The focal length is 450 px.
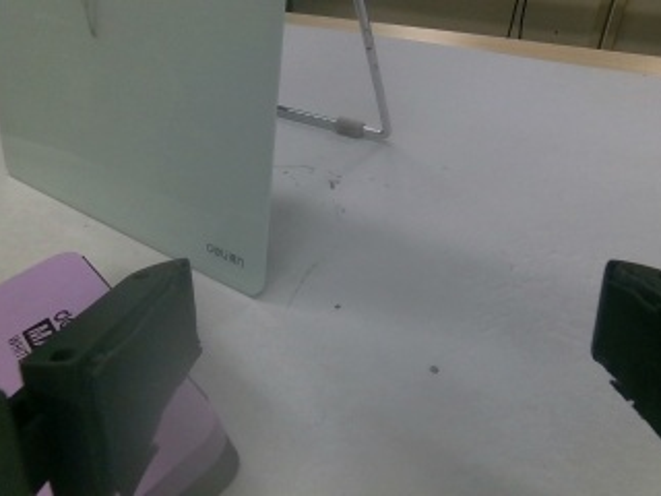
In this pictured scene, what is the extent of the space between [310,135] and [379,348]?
178 mm

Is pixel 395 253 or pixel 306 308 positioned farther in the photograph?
pixel 395 253

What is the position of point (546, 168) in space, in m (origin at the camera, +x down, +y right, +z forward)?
(-0.045, 0.122, 0.248)

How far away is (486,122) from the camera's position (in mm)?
293

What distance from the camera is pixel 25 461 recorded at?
59mm

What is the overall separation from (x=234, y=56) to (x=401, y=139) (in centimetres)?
14.8

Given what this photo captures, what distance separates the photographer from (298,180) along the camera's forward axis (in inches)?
10.21

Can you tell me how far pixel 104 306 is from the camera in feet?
0.253

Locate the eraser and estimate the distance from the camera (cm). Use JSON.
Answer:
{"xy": [9, 331], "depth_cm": 15.4}

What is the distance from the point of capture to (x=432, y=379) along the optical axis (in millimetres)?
155

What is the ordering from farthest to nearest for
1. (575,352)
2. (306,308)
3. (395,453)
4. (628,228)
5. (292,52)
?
(292,52) → (628,228) → (306,308) → (575,352) → (395,453)

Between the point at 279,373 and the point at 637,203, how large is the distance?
7.66 inches

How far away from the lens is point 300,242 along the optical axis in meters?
0.218

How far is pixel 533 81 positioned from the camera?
33.2 centimetres

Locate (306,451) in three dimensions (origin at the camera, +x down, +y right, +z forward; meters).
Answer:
(0.064, -0.007, 0.141)

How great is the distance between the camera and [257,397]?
15.6 centimetres

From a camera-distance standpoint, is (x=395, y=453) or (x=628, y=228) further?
(x=628, y=228)

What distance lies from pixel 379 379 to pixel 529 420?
51mm
